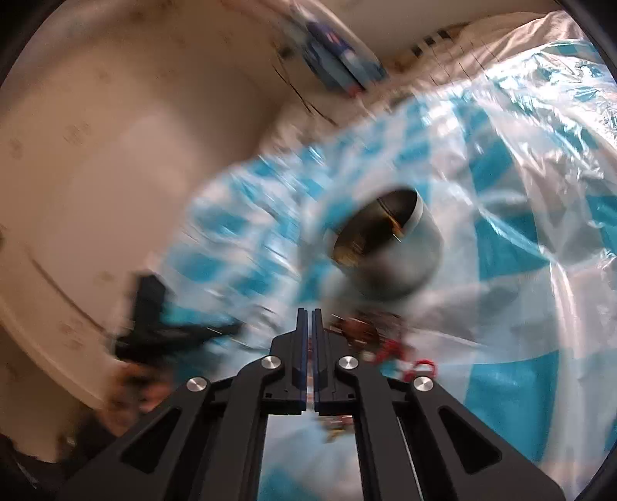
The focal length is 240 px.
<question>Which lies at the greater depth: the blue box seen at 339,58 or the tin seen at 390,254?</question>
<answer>The blue box.</answer>
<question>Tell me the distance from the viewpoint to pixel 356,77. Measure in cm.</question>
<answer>Approx. 67.3 centimeters.</answer>
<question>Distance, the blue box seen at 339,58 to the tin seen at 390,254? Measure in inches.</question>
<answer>Approx. 34.0 inches.</answer>
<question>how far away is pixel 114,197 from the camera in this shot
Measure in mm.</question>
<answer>Approx. 603 millimeters.</answer>
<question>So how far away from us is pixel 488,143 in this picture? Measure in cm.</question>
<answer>Approx. 18.6 centimeters.</answer>
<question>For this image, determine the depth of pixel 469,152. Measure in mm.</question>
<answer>Approx. 219 millimeters.</answer>
